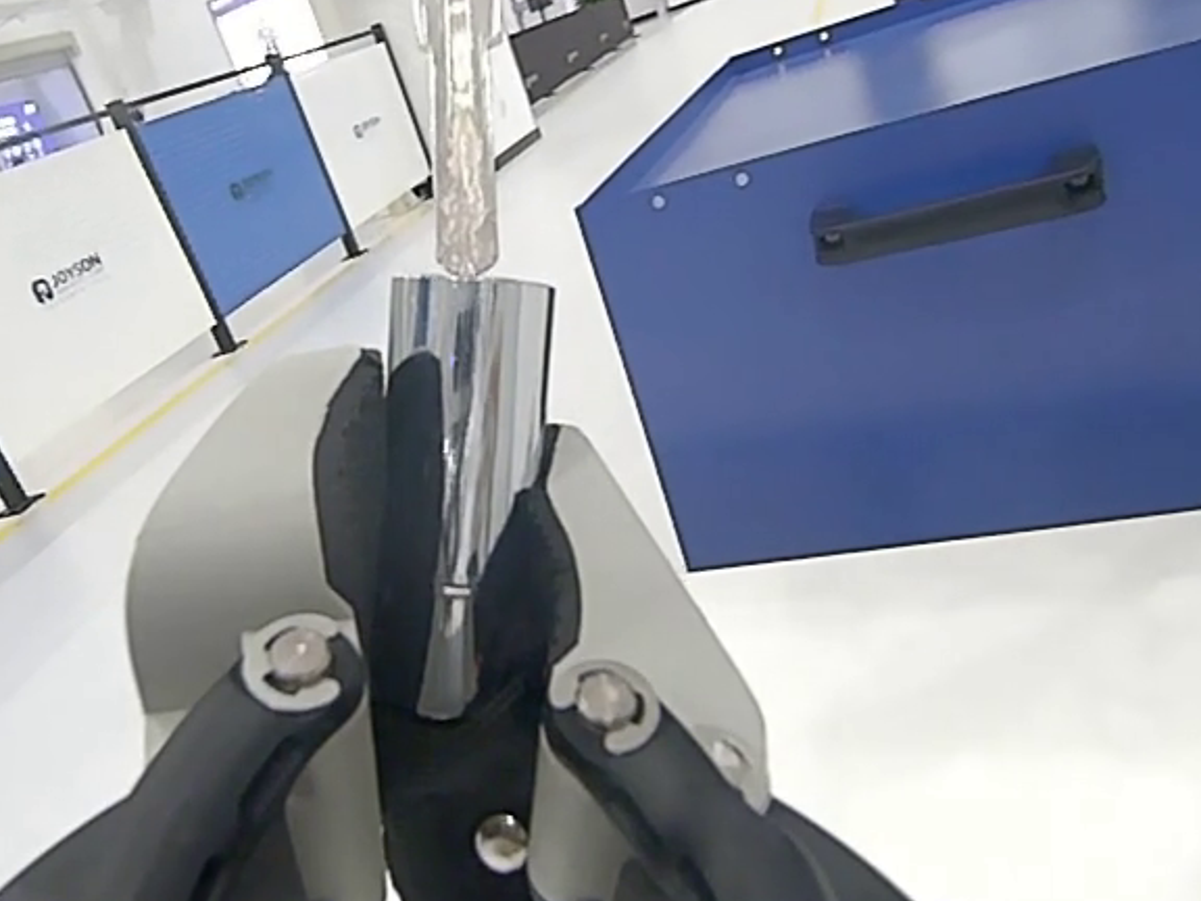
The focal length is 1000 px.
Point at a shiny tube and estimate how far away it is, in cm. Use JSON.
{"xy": [484, 336], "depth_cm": 11.0}
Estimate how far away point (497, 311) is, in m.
0.11
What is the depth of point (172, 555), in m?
0.09
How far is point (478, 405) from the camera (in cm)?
10.9
